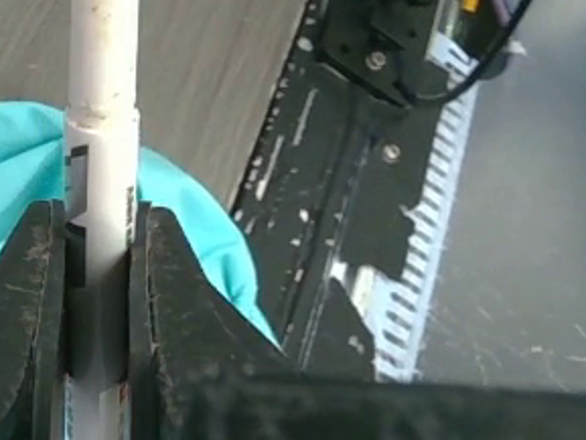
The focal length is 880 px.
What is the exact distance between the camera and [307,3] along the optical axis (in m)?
0.520

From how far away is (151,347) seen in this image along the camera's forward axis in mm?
86

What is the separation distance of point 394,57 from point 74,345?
0.474m

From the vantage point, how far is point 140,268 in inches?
4.29

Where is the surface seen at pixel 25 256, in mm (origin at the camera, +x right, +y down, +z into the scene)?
(-34, 5, 110)

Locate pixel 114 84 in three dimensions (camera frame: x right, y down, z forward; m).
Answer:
(-0.021, -0.016, 0.103)

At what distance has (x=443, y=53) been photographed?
0.574 metres

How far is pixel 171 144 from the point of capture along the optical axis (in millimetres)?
441

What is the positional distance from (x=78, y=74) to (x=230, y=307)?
3.3 centimetres

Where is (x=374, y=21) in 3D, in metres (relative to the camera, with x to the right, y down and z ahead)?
(0.046, -0.118, 0.530)

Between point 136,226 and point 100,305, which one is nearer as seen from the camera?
point 100,305

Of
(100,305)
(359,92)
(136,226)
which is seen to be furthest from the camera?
(359,92)

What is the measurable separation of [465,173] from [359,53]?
0.099 m

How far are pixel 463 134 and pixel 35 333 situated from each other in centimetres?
49.9

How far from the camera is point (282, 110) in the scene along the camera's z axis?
48.8 cm

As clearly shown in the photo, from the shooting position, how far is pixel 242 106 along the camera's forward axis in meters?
0.473

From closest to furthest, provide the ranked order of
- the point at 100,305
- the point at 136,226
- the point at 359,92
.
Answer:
1. the point at 100,305
2. the point at 136,226
3. the point at 359,92

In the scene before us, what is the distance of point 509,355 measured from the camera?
0.542 m

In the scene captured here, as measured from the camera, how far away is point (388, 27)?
53.7 cm

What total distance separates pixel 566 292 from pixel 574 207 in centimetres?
5.9

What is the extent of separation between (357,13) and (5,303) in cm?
46.0
